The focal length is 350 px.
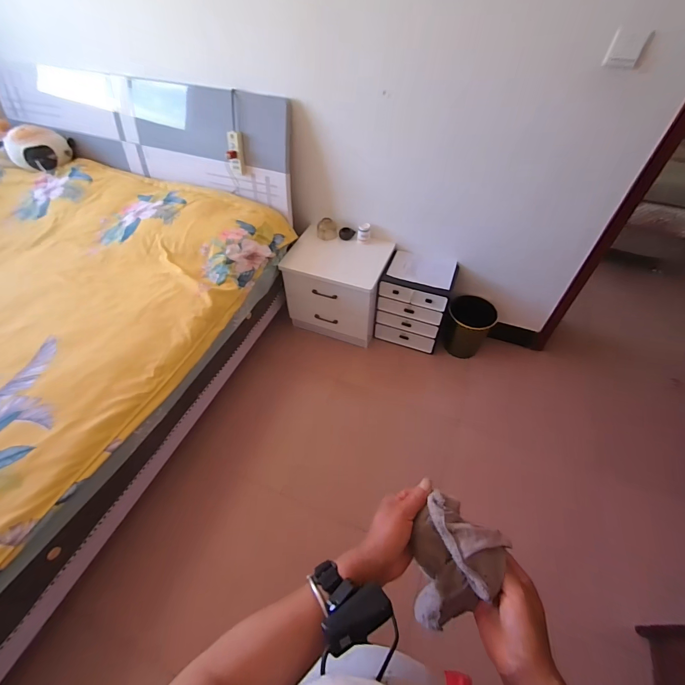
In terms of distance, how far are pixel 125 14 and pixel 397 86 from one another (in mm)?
1297

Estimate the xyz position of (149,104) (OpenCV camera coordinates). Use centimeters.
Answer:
(-101.6, -125.5, 185.2)

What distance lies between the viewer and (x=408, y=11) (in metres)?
1.312

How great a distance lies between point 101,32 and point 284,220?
1254 millimetres

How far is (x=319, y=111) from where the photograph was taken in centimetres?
162.7

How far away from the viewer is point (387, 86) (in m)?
1.468

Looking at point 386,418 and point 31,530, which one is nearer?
point 31,530

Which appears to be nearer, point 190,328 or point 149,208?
point 190,328

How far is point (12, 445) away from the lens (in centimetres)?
100.6

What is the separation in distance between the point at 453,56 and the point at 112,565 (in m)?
2.266

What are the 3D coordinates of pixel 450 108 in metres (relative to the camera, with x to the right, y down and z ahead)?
(0.443, -0.961, 1.442)

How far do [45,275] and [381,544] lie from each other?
175.9cm

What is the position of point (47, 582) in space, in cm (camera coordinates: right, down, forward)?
(-85.0, 69.2, 101.3)

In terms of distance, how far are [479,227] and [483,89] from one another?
20.58 inches

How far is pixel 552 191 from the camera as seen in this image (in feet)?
4.515

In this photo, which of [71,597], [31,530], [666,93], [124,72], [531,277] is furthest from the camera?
[124,72]

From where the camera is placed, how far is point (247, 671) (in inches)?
12.99

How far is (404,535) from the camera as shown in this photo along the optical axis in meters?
0.421

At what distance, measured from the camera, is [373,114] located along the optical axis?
5.079 ft

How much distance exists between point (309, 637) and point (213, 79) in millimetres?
2250

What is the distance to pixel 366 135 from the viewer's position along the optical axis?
1.626 meters

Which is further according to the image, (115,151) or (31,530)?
(115,151)

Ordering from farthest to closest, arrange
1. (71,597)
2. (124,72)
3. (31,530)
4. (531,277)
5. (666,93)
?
(124,72) > (531,277) > (71,597) > (666,93) > (31,530)
